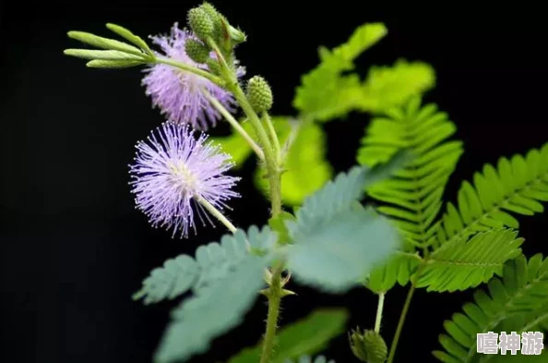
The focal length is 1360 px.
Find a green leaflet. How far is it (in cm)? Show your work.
Pixel: (416, 175)
Endpoints: (411, 101), (412, 248)
Span in pixels = sqrt((412 - 411)^2 + (248 - 101)^2) = 147 px
True span ≈ 2.6 cm
Depth = focal length * true span / span in pixels = 1360 * 2.6 / 147 = 24.1 cm
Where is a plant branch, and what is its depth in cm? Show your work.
Pixel: (192, 70)
Endpoints: (157, 57), (224, 82)
Span in pixels = sqrt((224 - 157)^2 + (82 - 57)^2) = 72 px
True span ≈ 1.3 cm
Depth = focal length * true span / span in pixels = 1360 * 1.3 / 72 = 24.6 cm
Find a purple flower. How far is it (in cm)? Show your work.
Pixel: (179, 177)
Endpoints: (170, 122), (187, 235)
Span in pixels = sqrt((187 - 170)^2 + (235 - 122)^2) = 114 px
True span ≈ 2.2 cm
Depth = focal length * true span / span in pixels = 1360 * 2.2 / 114 = 26.2 cm
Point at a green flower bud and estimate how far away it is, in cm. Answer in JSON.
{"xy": [368, 346], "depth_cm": 24.0}
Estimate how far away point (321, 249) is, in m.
0.185
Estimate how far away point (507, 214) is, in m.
0.244
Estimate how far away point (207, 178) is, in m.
0.259
